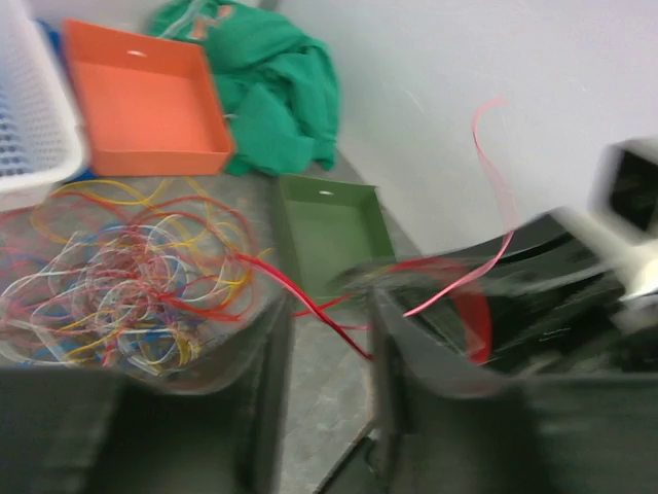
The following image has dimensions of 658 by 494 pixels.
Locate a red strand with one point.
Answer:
[309, 300]

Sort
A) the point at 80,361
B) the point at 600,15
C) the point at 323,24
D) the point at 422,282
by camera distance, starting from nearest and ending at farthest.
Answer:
the point at 422,282
the point at 80,361
the point at 600,15
the point at 323,24

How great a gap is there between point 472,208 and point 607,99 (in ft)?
0.84

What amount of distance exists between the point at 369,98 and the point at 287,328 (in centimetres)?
73.0

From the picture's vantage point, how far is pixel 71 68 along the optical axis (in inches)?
20.05

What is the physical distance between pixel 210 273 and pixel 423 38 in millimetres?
505

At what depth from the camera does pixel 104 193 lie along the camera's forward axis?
1.680ft

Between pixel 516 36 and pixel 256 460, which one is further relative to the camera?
pixel 516 36

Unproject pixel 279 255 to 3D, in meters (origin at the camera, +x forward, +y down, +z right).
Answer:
(0.607, 0.011, -0.084)

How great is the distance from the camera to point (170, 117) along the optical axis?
611 mm

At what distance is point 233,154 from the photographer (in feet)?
1.97

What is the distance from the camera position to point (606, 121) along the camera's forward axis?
552 millimetres

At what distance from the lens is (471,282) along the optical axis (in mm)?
187

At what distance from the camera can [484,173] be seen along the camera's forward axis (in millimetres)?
688

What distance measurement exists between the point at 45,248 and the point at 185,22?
1.418 feet

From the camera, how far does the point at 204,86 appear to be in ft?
2.06

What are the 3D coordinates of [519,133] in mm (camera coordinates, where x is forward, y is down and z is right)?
(627, -181, 290)

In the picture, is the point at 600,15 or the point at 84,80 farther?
the point at 84,80
